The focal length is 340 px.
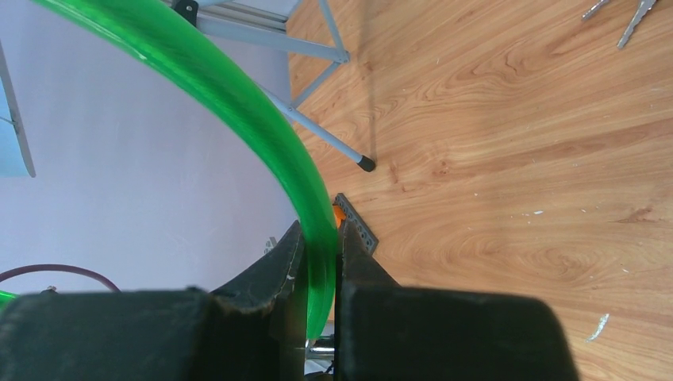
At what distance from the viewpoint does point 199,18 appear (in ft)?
1.364

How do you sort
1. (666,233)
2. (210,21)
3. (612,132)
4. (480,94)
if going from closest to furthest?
1. (666,233)
2. (612,132)
3. (480,94)
4. (210,21)

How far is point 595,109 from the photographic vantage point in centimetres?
28.3

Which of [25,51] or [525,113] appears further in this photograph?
[25,51]

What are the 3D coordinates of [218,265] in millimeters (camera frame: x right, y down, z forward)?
(-240, 161, 712)

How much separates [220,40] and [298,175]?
0.807m

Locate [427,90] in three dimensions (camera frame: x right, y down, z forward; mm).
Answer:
(122, -127, 440)

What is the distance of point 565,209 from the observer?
0.996ft

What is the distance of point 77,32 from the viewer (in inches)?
24.92

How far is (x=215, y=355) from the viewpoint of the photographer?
44 mm

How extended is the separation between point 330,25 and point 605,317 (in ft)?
1.479

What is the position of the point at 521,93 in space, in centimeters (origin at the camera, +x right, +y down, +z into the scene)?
(18.7, -9.5, 33.7)

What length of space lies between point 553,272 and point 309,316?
0.289m

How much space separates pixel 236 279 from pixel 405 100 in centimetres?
43.4

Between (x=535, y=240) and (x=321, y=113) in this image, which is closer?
(x=535, y=240)

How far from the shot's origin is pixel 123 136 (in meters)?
0.653

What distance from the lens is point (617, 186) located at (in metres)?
0.271

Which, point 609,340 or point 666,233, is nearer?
point 666,233

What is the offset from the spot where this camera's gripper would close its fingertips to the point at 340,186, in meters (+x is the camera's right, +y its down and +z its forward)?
(0.020, -0.022, 0.467)

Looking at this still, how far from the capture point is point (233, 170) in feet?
2.465

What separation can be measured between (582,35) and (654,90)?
0.075 meters

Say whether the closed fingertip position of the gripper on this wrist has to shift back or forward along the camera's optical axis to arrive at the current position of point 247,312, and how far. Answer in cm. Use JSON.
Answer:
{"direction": "back", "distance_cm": 9.8}

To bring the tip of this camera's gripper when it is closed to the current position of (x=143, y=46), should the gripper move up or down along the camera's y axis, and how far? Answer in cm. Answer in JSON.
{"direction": "up", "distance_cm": 4.4}

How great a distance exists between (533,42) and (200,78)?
0.359 m

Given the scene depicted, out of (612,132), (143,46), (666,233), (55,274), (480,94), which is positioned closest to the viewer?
(143,46)

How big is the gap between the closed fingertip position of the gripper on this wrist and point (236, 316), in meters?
0.103

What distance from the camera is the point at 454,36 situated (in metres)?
0.404
